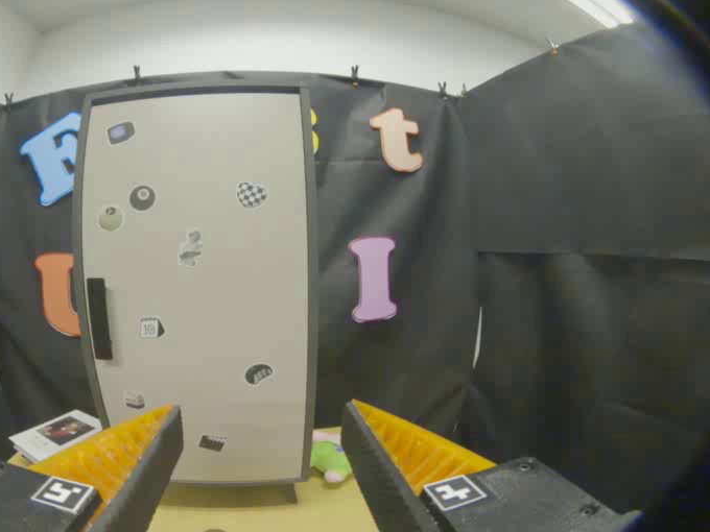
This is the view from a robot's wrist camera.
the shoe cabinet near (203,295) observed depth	0.468 m
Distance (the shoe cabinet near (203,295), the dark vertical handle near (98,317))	0.182 m
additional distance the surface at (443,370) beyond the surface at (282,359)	0.706 m
